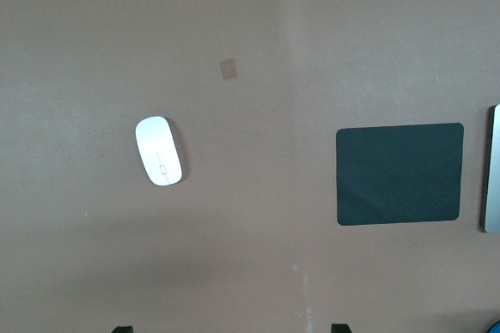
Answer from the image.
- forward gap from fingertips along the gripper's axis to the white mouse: 387 mm.
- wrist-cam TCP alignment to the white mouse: Left: 154 mm, up: 143 mm.
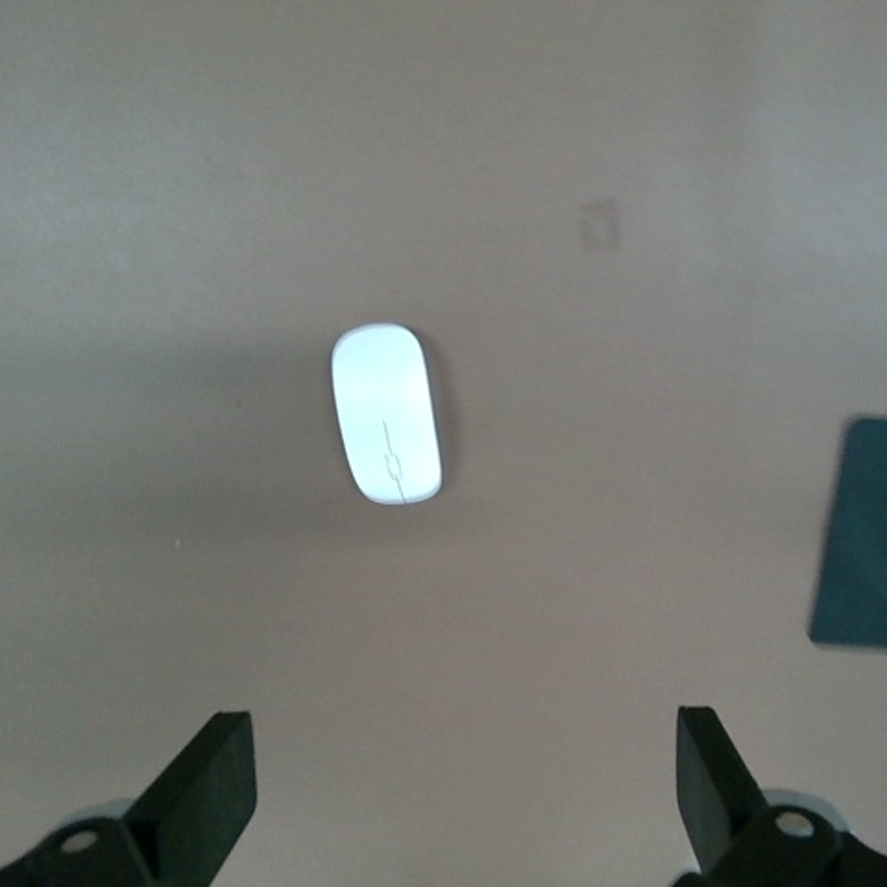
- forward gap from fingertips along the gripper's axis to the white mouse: 288 mm.
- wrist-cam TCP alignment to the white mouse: Left: 73 mm, up: 93 mm.
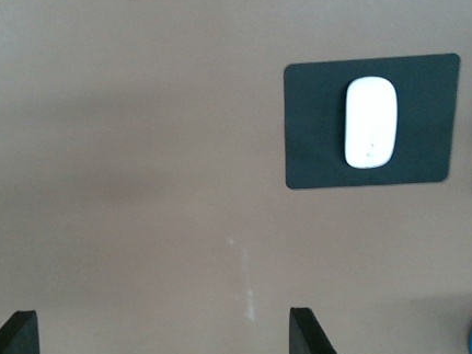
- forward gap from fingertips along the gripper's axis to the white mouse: 357 mm.
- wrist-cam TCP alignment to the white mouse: Right: 225 mm, up: 97 mm.
